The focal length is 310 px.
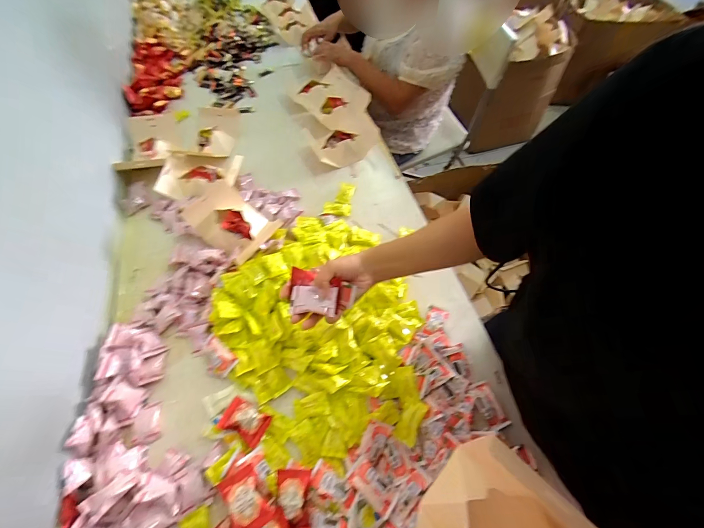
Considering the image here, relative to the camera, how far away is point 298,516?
1.422 feet

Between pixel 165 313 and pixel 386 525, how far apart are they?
521mm

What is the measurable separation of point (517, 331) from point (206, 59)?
125.6 centimetres

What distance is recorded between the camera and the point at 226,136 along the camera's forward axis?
0.875 metres

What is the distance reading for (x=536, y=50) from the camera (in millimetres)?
1514

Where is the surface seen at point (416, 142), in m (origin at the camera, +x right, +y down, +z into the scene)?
(0.247, -0.466, 1.202)

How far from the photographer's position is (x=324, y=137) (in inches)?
34.93

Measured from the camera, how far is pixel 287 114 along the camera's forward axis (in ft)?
3.055

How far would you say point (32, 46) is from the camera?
1196 mm

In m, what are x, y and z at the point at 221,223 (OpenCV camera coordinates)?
(-0.280, -0.088, 0.671)

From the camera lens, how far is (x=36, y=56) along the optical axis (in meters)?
1.184

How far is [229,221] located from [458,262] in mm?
484

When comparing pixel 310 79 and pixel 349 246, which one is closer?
pixel 349 246

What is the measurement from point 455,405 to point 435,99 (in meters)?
1.026

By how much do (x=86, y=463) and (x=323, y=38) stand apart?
48.75 inches

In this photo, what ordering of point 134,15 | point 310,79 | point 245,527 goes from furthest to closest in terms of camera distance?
point 134,15 → point 310,79 → point 245,527

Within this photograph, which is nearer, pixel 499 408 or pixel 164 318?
pixel 499 408

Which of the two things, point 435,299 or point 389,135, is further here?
point 389,135

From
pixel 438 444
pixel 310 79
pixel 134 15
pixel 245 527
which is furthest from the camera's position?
pixel 134 15

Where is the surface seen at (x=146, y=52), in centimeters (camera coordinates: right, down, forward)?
(-70.0, -71.8, 106.2)

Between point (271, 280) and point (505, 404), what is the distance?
470 mm

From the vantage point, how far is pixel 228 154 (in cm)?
86.0

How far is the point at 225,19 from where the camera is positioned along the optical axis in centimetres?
120.3
